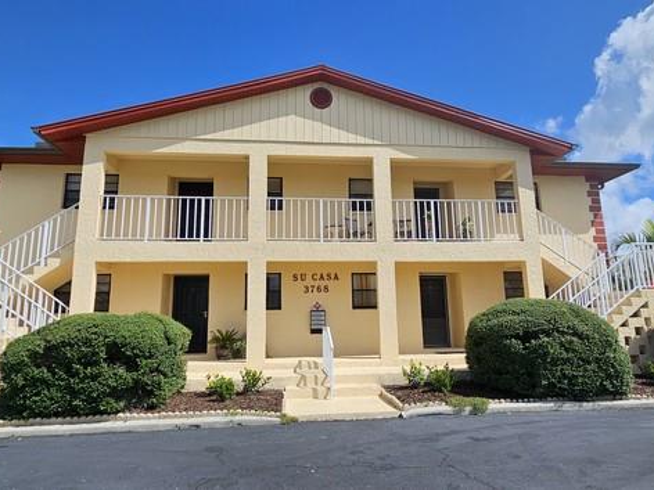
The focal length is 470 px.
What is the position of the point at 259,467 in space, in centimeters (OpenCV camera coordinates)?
(-69, 228, 479)

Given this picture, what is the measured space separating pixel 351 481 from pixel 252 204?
303 inches

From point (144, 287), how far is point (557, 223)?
11105 millimetres

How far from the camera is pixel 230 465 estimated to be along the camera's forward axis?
4864mm

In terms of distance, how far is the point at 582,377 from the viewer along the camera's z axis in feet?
25.3

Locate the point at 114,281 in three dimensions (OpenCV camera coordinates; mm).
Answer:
(-5440, 936, 12005)

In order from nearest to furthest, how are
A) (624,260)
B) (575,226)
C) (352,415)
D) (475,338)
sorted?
(352,415)
(475,338)
(624,260)
(575,226)

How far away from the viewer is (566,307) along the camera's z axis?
8.37m

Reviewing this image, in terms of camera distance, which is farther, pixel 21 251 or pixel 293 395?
pixel 21 251

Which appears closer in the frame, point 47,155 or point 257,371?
point 257,371

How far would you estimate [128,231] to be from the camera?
12212 millimetres

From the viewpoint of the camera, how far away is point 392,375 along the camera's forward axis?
366 inches

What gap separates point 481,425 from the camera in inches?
256

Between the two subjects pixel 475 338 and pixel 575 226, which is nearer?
pixel 475 338

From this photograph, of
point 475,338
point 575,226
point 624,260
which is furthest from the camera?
point 575,226

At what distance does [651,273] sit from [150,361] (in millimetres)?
10710

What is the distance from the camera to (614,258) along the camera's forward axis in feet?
36.5

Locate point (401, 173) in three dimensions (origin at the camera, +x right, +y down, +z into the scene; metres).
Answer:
(2.14, -2.06, 13.42)

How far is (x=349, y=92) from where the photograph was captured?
1212cm

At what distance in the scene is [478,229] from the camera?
12.7 m

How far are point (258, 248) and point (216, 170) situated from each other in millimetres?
3342

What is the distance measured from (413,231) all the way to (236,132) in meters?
5.18

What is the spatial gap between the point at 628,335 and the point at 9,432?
11.3 m
